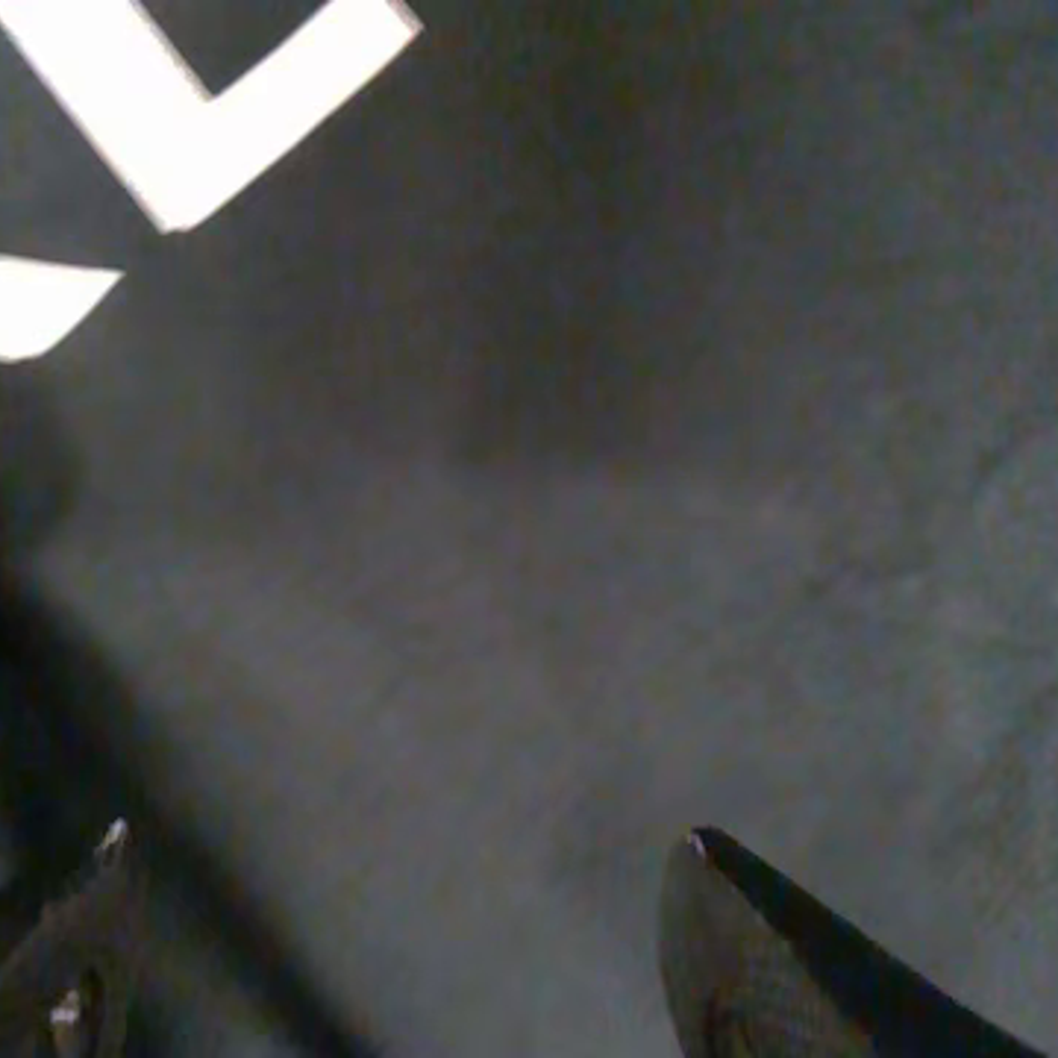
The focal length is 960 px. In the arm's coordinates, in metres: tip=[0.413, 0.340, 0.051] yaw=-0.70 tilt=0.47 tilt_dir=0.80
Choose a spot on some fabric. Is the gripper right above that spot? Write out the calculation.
Fabric: at (692, 454)
Where the gripper would land: (389, 768)
Gap right in the picture ≈ 0.047 m
Gap up in the picture ≈ 0.048 m
Picture right, in the arm's axes = (cos(yaw), sin(yaw)) = (cos(-0.70), sin(-0.70)) = (0.765, -0.644)
Picture up, in the arm's axes = (-sin(yaw), cos(yaw)) = (0.644, 0.765)
Move = gap right · picture right + gap up · picture up = 0.047 · (0.765, -0.644) + 0.048 · (0.644, 0.765) = (0.067, 0.006) m
New position = tip + move = (0.413, 0.340) + (0.067, 0.006) = (0.480, 0.346) m
Distance to move = √(0.067² + 0.006²) = 0.067 m
Lined up (within 0.02 m)? 0.067 ≥ 0.02, so no
